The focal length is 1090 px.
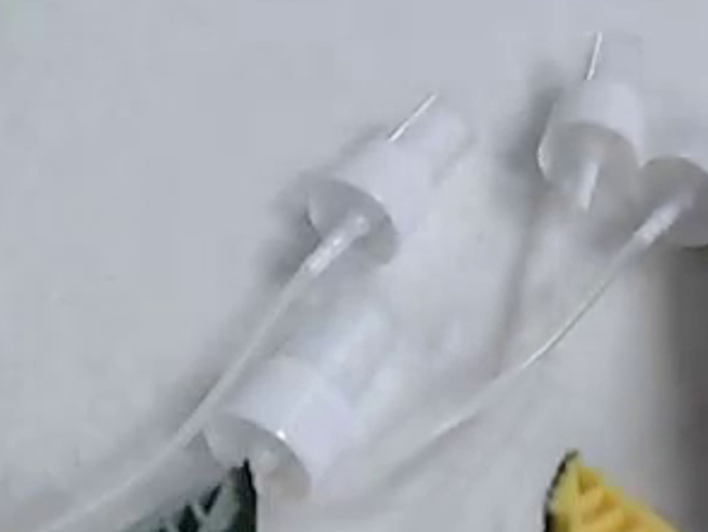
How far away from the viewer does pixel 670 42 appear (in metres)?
0.31

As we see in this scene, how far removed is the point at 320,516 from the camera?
20.4 centimetres

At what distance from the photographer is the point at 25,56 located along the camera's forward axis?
27.8 cm

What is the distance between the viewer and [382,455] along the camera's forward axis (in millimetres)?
213

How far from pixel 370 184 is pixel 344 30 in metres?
0.08

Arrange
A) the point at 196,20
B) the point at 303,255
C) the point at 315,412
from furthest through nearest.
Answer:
1. the point at 196,20
2. the point at 303,255
3. the point at 315,412

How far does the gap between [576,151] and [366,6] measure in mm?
84

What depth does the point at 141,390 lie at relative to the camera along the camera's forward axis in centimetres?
21.9

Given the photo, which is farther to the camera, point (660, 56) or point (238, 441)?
point (660, 56)

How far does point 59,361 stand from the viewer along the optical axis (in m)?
0.22

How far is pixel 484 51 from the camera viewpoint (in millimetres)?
298

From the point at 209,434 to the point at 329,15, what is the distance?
0.14 meters

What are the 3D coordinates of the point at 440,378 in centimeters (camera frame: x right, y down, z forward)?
(1.8, 2.3, 22.6)

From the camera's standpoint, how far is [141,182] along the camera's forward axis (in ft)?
0.83

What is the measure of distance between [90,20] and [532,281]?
0.450 ft

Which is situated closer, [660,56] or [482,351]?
[482,351]

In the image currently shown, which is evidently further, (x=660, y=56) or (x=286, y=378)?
(x=660, y=56)

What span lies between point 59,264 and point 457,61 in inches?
4.79

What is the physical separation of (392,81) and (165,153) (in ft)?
0.21

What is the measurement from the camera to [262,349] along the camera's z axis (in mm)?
224

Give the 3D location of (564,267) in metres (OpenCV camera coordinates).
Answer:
(0.047, 0.000, 0.247)

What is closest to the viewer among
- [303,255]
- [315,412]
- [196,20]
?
[315,412]

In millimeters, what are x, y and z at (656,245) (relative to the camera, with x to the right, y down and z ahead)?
(70, -5, 253)
